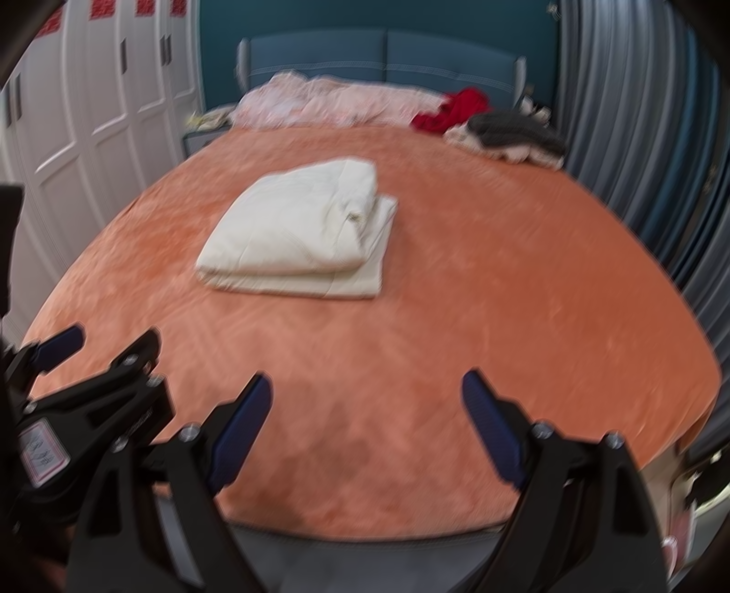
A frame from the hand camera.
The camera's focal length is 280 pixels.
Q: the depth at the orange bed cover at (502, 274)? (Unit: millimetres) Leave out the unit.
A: 432
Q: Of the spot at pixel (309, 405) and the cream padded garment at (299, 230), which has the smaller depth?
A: spot at pixel (309, 405)
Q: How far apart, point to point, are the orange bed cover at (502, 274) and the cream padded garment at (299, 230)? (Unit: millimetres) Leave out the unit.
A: 330
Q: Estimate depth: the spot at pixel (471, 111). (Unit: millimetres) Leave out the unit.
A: 1135
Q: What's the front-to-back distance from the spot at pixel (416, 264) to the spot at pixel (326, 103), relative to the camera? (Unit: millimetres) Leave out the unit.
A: 745
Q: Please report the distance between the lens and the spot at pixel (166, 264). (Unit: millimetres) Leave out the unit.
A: 424
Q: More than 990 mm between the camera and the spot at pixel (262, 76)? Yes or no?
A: yes
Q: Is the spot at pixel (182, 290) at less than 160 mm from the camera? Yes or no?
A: no
